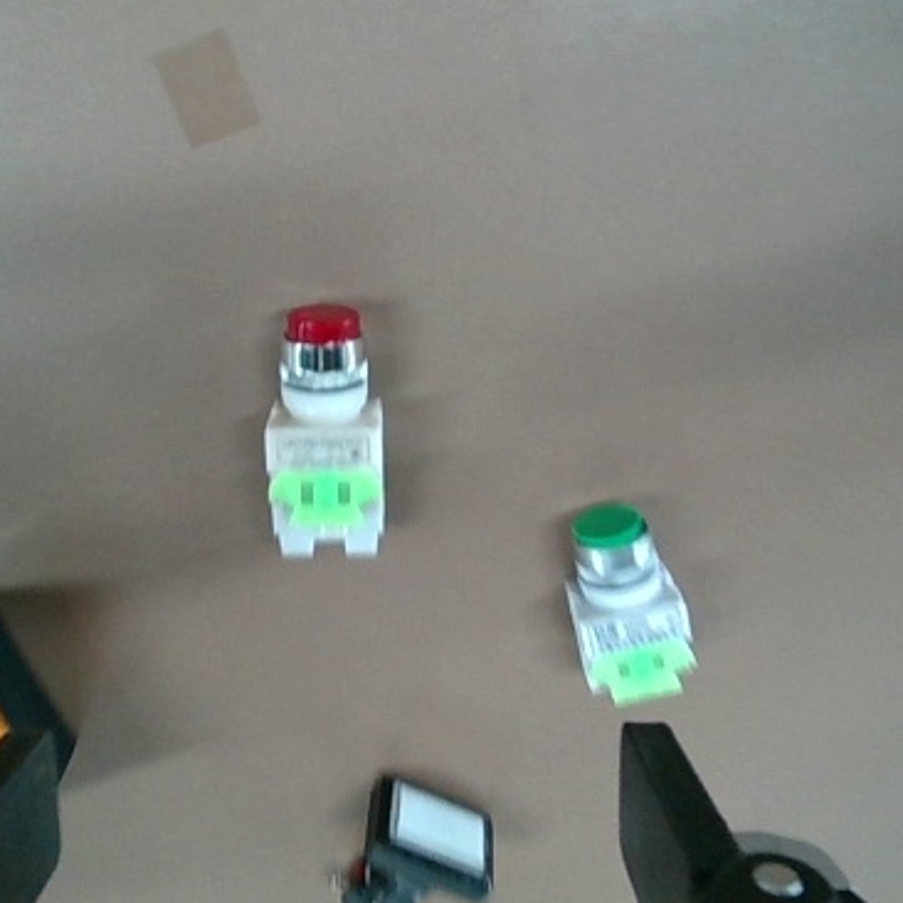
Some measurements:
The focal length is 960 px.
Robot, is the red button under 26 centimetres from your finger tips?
Yes
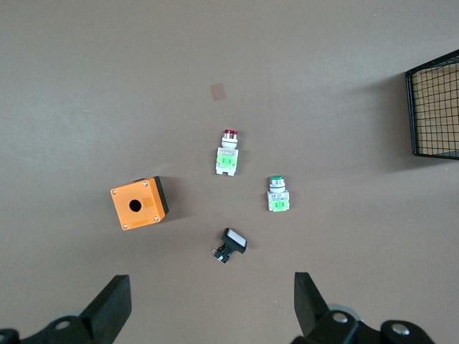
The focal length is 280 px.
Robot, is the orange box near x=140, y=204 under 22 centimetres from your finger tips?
No
